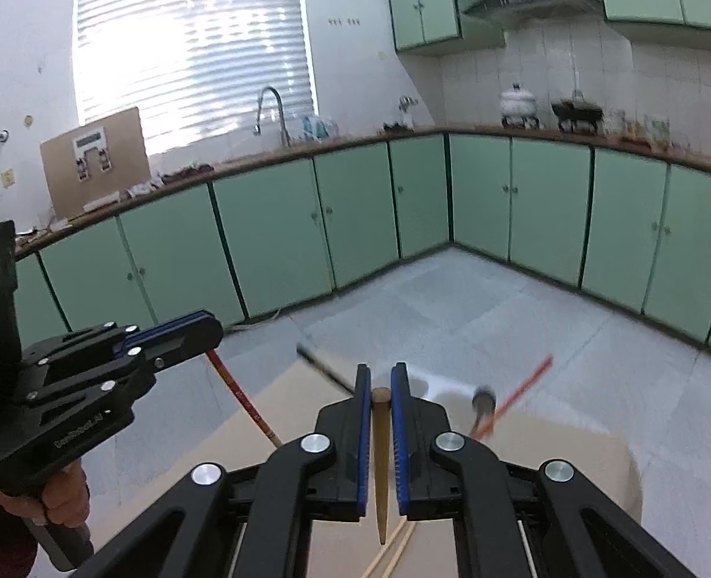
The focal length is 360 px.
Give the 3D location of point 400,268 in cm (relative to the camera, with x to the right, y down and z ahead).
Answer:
(26.7, -12.1, 210.7)

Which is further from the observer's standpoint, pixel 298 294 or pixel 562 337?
pixel 298 294

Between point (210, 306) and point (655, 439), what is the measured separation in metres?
1.893

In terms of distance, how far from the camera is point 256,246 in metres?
1.596

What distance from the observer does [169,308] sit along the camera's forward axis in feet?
4.865

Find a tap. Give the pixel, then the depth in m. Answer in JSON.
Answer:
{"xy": [283, 131], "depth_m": 1.837}

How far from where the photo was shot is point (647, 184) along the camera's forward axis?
1.017 meters

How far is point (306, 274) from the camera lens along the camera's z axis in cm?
176.2

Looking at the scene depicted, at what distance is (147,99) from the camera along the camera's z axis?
1.495 m

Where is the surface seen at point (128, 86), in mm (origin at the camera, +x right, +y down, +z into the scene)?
(-1273, -1092, 1401)

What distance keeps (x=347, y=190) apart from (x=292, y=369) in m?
1.263

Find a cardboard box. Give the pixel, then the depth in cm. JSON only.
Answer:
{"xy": [94, 164], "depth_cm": 123.0}

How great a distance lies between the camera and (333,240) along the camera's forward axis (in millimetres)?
1768

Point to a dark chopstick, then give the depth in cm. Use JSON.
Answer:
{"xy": [321, 368], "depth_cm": 35.2}

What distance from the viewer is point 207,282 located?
154.3 centimetres

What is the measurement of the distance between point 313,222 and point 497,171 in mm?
1018

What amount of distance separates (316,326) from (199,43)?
1.731 m

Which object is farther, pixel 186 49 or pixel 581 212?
pixel 186 49

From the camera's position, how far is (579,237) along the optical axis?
1.425 meters

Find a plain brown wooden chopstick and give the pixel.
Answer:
(380, 461)

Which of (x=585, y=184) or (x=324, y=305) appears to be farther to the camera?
(x=324, y=305)
